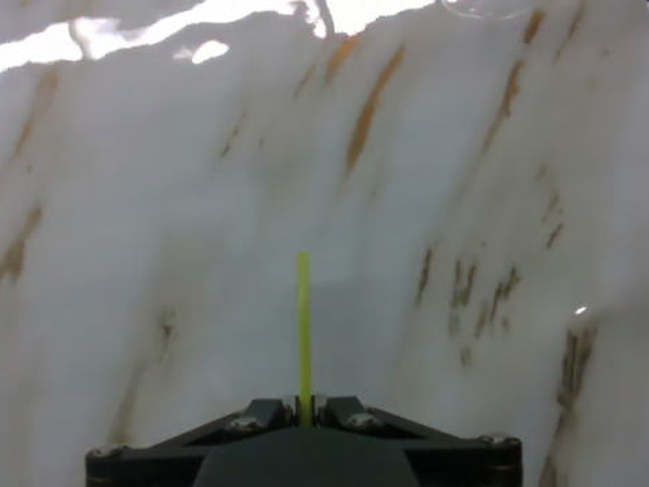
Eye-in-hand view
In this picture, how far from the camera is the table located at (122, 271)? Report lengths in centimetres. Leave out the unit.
29.1
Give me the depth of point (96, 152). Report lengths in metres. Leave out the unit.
0.300
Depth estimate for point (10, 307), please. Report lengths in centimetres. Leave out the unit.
28.9
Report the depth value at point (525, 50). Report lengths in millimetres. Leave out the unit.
307
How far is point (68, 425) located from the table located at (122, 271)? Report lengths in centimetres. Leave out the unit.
7.4
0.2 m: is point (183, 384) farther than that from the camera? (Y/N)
Y
